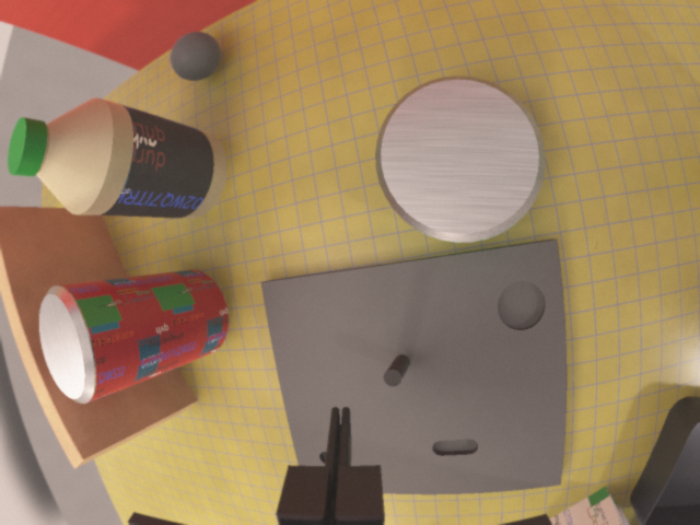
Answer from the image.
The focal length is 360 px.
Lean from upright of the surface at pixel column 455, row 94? Around 90°
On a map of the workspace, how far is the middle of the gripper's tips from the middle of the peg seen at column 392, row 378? Around 2.2 centimetres
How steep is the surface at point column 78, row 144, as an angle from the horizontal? Around 53°
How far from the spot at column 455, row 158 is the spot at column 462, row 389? Around 12.6 centimetres
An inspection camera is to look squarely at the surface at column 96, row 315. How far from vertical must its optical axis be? Around 90°
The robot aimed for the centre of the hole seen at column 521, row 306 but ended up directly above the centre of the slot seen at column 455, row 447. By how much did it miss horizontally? Around 9.4 centimetres
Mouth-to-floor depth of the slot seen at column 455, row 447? Around 0.5 centimetres
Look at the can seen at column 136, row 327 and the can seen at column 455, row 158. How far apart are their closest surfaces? Around 13.7 centimetres
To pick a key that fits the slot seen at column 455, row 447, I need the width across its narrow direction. Around 1.1 centimetres
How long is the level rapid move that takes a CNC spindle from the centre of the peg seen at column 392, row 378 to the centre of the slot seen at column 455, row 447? Around 6.4 centimetres
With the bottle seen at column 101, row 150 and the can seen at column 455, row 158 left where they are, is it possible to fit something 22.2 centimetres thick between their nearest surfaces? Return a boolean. False
